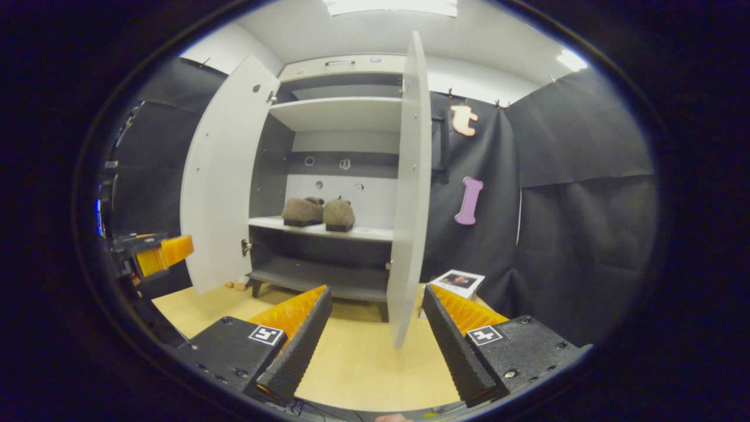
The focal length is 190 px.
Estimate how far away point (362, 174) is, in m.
0.749
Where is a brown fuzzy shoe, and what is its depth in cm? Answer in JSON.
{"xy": [337, 211], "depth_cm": 44.7}
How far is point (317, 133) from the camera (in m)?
0.753
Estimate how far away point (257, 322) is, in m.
0.077
